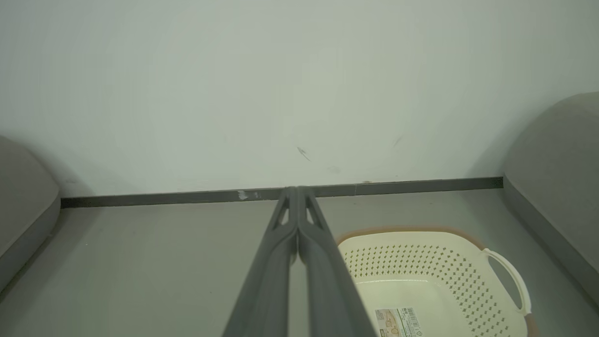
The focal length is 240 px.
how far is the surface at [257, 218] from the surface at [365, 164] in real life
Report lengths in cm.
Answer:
33.8 cm
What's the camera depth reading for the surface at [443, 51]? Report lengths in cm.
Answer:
47.0 cm
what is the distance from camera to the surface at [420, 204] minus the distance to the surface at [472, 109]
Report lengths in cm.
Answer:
13.1 cm
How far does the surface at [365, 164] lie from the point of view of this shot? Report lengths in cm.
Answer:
67.8 cm
